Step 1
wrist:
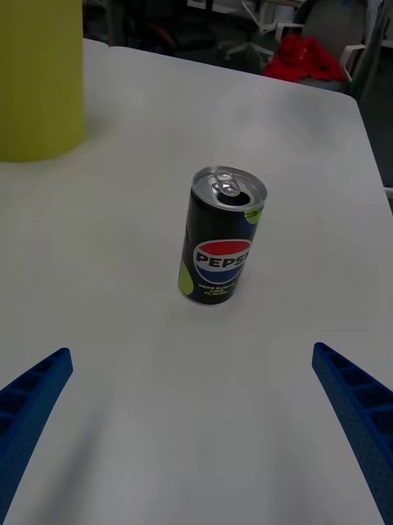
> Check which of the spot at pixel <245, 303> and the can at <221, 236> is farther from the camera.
spot at pixel <245, 303>
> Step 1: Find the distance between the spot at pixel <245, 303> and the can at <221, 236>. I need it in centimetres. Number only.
8.8
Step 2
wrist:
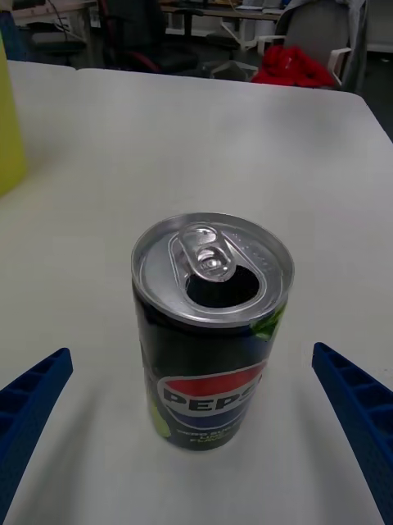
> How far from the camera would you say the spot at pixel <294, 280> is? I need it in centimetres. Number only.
24.6
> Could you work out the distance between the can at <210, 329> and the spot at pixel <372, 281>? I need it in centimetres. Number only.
20.8
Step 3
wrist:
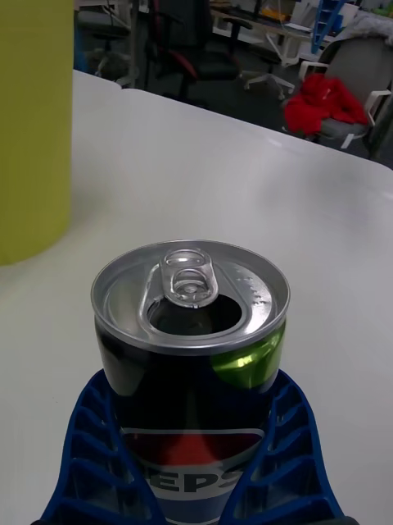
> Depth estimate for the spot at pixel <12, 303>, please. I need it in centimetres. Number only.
27.3
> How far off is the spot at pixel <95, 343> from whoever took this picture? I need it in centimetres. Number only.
26.0
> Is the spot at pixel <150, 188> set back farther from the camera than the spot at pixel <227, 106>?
Nope.
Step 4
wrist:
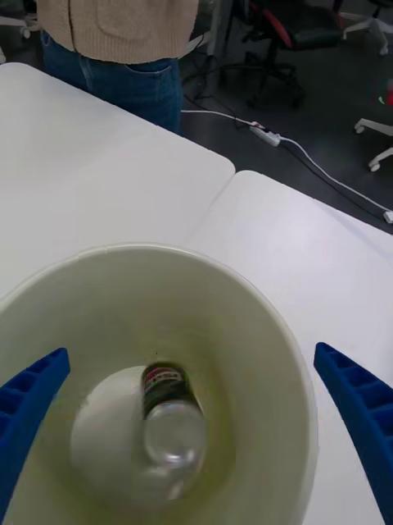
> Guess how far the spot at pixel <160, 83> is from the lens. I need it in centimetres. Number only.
72.1
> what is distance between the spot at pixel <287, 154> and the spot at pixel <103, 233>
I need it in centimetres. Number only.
186.8
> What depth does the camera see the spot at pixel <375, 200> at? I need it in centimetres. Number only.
193.4
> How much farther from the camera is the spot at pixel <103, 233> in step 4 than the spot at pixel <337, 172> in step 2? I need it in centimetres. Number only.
13.8
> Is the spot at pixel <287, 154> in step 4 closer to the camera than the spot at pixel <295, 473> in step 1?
Nope.
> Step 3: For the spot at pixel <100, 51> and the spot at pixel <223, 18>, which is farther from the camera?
spot at pixel <100, 51>
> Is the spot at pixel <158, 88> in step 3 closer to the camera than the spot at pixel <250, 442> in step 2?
Nope.
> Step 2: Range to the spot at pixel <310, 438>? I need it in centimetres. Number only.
16.2
